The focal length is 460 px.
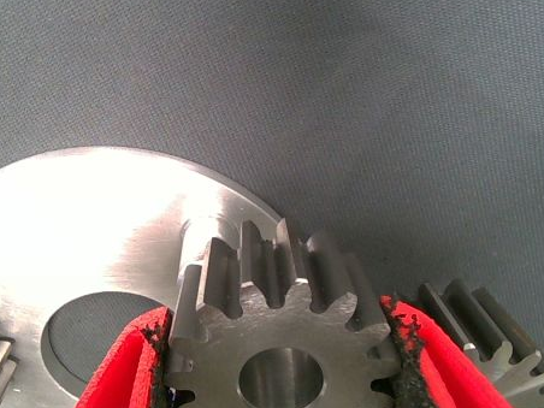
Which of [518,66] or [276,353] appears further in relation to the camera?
[518,66]

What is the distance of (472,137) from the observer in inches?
5.38

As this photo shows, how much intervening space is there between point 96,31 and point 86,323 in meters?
0.092

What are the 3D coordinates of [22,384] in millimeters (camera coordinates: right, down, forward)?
(-84, 60, 149)

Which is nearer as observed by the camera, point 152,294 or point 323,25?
point 323,25

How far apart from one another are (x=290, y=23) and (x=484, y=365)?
0.349ft

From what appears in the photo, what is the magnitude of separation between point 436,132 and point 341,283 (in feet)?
0.243

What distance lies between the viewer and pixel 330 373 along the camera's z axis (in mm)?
81

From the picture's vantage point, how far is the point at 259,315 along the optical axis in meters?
0.075

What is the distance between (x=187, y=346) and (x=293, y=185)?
70mm

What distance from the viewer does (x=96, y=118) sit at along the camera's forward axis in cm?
12.1

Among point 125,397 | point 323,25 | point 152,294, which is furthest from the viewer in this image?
point 152,294

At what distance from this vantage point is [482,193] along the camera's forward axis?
0.145 m

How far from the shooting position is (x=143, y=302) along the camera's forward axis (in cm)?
14.8

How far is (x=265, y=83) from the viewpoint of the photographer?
0.122m

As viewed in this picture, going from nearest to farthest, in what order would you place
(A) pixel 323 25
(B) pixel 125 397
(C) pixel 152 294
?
1. (B) pixel 125 397
2. (A) pixel 323 25
3. (C) pixel 152 294

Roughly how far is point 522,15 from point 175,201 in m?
0.104

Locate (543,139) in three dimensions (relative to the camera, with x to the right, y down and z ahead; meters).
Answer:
(0.079, -0.019, 0.140)

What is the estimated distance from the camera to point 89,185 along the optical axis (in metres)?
0.122

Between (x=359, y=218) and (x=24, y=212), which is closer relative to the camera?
(x=24, y=212)

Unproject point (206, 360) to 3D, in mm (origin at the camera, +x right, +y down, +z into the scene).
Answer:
(-11, 26, 78)

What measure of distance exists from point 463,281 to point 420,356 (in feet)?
0.297

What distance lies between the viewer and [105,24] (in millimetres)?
111
